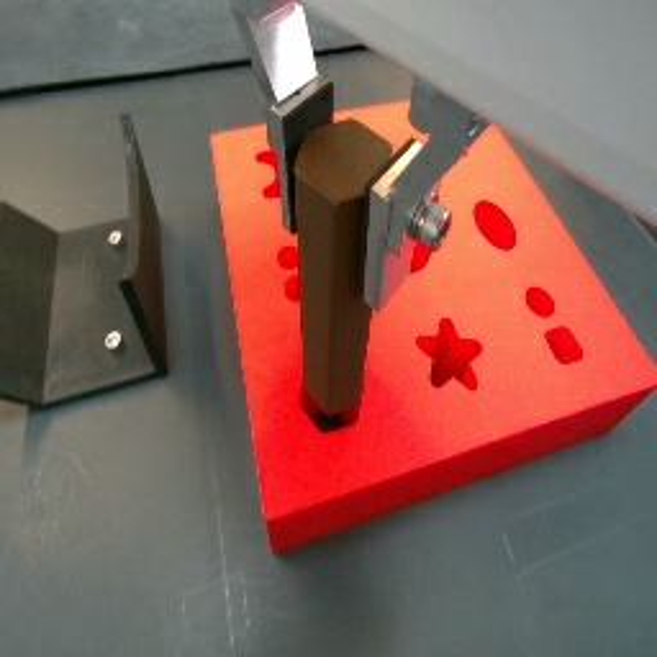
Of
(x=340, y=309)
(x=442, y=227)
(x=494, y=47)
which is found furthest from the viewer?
(x=340, y=309)

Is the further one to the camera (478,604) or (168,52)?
(168,52)

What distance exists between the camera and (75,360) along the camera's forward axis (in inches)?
10.41

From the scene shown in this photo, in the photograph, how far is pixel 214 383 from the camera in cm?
26.9

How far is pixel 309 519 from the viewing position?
199 millimetres

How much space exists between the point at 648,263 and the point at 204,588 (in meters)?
0.387

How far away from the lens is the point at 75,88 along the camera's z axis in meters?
0.421

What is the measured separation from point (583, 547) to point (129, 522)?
26.2 centimetres

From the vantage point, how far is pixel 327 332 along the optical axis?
0.512 ft

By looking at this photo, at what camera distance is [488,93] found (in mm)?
69

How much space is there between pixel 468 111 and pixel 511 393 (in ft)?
0.521

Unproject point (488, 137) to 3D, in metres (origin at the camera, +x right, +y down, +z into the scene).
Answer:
(0.135, -0.115, 0.319)

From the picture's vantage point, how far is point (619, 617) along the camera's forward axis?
0.214 metres

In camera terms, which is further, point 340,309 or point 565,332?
point 565,332

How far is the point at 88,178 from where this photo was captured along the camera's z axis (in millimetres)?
356

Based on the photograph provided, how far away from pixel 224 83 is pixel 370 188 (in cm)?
37.9

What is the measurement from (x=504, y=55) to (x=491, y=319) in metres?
0.190

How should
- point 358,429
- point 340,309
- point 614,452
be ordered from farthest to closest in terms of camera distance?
point 614,452 > point 358,429 > point 340,309

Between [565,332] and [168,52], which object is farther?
[168,52]

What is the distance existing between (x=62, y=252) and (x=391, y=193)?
29.4 centimetres

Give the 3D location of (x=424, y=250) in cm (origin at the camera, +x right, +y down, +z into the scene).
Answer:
(7.1, -4.0, 27.3)

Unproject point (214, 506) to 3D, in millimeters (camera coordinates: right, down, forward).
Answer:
(-62, 78, 233)

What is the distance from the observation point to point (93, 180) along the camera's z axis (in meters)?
0.355
